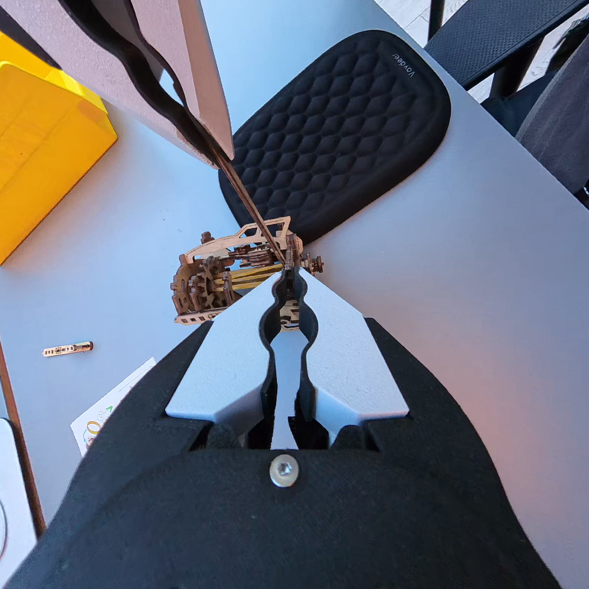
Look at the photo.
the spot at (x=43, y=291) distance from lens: 322 millimetres.
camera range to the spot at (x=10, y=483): 304 millimetres.
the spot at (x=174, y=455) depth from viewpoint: 56 millimetres.
